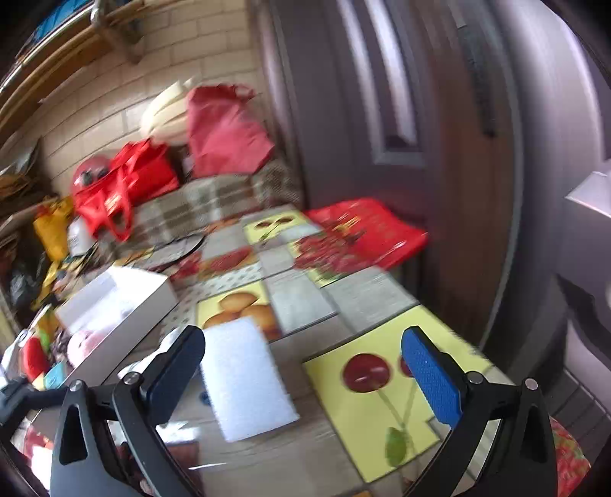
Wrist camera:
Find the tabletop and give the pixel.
[366, 298]
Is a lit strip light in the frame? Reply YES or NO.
NO
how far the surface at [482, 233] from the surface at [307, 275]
0.237 meters
